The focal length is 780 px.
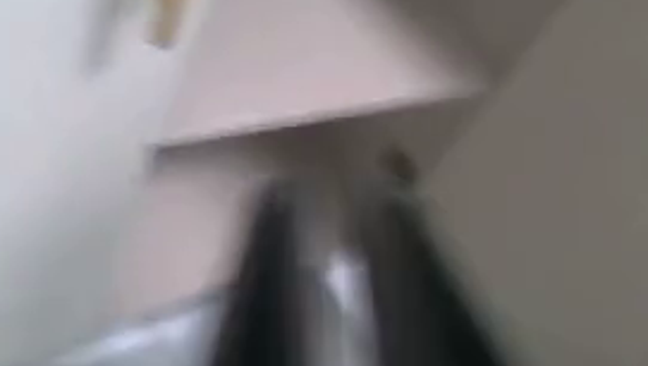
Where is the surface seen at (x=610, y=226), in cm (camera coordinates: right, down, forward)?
(26.5, 4.1, 73.3)

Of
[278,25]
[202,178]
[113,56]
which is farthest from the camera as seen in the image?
[202,178]

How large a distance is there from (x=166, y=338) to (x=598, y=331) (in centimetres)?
49.3

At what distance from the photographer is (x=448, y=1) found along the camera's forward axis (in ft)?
2.672

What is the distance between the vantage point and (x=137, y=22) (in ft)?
1.343

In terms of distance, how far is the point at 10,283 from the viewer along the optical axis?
0.561 m

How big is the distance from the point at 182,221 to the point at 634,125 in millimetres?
496

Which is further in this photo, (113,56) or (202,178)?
(202,178)

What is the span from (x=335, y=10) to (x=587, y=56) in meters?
0.241

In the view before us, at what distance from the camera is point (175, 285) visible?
861 millimetres

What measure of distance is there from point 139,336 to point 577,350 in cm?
49.5

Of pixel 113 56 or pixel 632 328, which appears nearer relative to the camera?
pixel 113 56

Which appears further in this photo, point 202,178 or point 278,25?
point 202,178

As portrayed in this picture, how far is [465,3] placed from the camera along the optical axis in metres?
0.802

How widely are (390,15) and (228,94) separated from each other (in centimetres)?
24.8

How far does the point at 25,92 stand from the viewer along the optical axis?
40.4cm

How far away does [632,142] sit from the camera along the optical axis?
69.6 cm

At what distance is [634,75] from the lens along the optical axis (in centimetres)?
67.7

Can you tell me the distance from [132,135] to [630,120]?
436 mm

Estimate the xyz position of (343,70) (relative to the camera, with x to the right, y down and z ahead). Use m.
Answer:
(0.017, -0.103, 0.731)

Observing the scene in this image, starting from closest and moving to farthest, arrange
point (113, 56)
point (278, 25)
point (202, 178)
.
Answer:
point (113, 56) → point (278, 25) → point (202, 178)

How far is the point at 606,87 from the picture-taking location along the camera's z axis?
0.700 metres

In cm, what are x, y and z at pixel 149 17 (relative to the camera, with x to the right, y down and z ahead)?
(-9.2, -8.6, 41.0)
